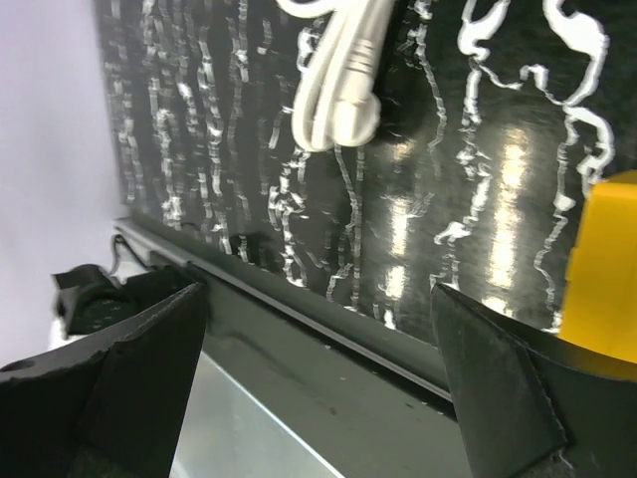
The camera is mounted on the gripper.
Seen from the camera, which is farther off, pixel (x=18, y=349) or pixel (x=352, y=437)? Tell me briefly.
Pixel (x=18, y=349), by depth.
Seen from the camera, which is farther off, pixel (x=517, y=443) or pixel (x=302, y=192)? Tell me briefly.
Pixel (x=302, y=192), by depth.
Seen from the camera, which is farther off, pixel (x=121, y=251) or pixel (x=200, y=387)? Tell me briefly.
Pixel (x=121, y=251), by depth.
Please report the distance between the lens and pixel (x=345, y=22). Answer in a sentence.
The camera is 20.3cm from pixel (x=345, y=22).
Estimate the real-world distance between pixel (x=121, y=251) and pixel (x=200, y=387). Tell me briefly.
Straight line: 30.4cm.
How far is pixel (x=302, y=192) located from pixel (x=517, y=443)? Tell me briefly.
Just about 25.4cm.
Estimate the distance that separates pixel (x=18, y=349) and pixel (x=345, y=22). Tell me briefly.
Close to 82.4cm.
